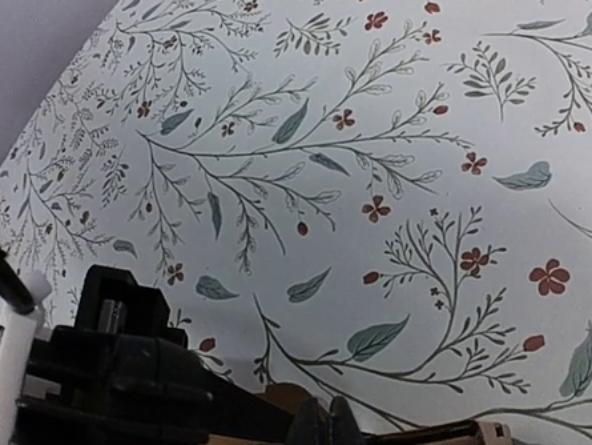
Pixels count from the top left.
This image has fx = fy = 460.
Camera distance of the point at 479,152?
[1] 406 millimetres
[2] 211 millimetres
[2] 211 millimetres
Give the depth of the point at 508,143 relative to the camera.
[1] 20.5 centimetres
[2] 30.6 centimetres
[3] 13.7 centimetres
[1] 20.5 centimetres
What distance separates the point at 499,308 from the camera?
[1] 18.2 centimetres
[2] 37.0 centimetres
[1] 18.2 centimetres
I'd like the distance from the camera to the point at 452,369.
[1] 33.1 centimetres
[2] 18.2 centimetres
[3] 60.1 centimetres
[2] 18.2 centimetres
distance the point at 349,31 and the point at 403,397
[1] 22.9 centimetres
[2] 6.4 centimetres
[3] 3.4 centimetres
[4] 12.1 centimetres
[1] 22.9 centimetres
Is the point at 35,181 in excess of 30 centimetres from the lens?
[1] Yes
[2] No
[1] Yes
